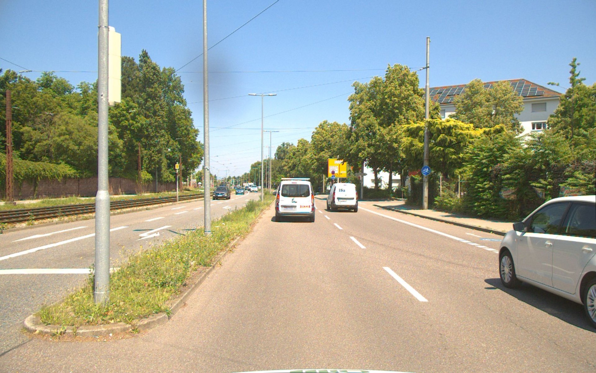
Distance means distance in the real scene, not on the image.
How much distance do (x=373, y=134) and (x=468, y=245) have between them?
47665 mm

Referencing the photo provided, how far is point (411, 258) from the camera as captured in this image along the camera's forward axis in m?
11.2

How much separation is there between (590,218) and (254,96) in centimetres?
3698

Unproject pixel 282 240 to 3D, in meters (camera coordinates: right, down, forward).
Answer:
(-0.58, 1.58, 14.55)

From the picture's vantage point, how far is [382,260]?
1083 cm

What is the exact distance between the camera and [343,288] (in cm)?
777

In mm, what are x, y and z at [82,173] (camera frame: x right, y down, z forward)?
(-24630, -1077, 55997)

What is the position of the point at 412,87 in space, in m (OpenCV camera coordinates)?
(13.51, -11.19, 61.67)

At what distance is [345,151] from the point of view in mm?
61594

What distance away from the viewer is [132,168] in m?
75.8

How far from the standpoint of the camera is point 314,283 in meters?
8.24

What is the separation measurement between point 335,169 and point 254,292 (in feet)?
239

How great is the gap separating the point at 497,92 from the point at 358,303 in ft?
202

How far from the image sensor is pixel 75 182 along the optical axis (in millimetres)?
55060

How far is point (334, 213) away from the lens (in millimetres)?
30498

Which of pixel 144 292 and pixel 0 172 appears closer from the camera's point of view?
pixel 144 292

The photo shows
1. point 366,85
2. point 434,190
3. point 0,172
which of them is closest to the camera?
point 434,190

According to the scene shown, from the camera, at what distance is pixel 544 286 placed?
7.01 m

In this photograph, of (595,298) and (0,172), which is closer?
(595,298)

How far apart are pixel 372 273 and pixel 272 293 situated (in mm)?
2309

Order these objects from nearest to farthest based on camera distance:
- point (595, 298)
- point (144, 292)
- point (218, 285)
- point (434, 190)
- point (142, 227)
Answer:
point (595, 298), point (144, 292), point (218, 285), point (142, 227), point (434, 190)

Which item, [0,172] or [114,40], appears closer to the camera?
[114,40]

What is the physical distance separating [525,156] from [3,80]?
67071 millimetres
